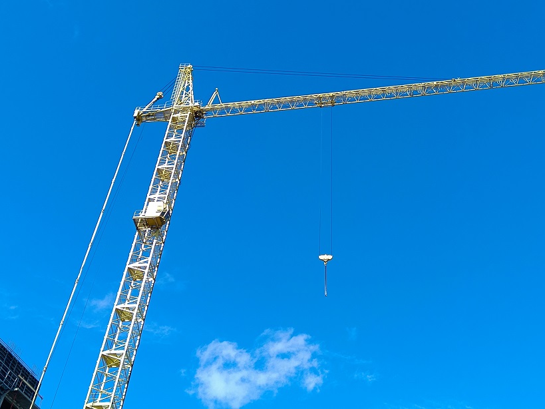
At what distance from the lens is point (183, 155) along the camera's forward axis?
59826 millimetres

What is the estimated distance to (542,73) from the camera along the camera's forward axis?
67.4m

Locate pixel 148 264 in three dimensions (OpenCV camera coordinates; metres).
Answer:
(-9.12, 4.40, 51.44)

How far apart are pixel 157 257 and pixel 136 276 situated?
2.08 meters

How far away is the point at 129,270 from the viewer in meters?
51.3

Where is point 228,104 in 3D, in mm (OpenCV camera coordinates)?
(-4117, -9423, 65270)

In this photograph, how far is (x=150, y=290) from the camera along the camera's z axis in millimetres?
50831

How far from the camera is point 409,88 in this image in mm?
68009

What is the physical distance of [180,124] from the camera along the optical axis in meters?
62.4

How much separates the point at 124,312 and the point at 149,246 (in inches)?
225

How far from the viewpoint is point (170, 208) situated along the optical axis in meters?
55.4

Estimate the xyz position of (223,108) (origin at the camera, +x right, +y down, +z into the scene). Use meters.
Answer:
(-4.62, -9.12, 65.37)

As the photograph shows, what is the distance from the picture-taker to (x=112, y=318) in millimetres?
49035

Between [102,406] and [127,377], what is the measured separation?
234 cm

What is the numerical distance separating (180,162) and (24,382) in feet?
68.9

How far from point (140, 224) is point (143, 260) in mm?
2913

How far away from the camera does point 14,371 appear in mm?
51915
